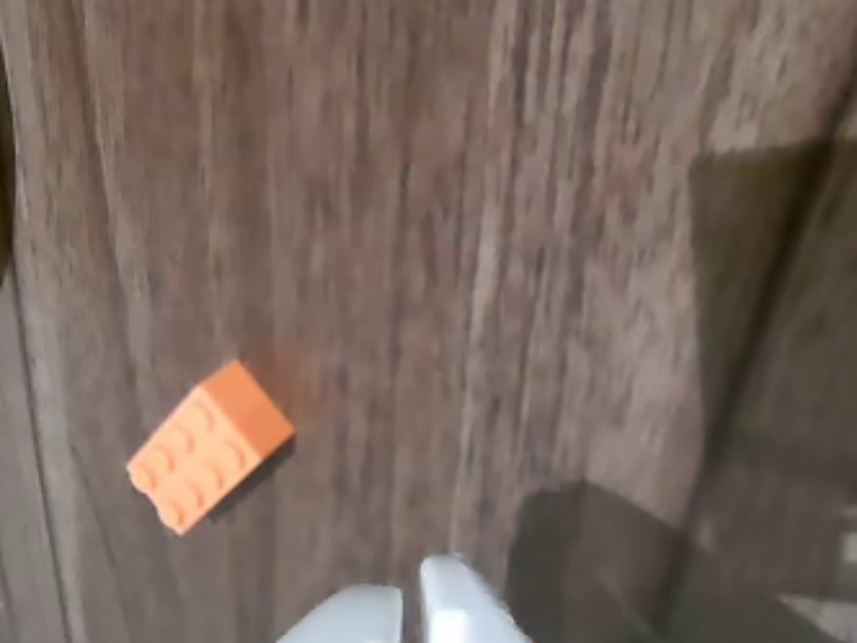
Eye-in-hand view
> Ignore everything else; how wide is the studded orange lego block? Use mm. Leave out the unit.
17
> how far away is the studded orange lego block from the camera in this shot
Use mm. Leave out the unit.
145
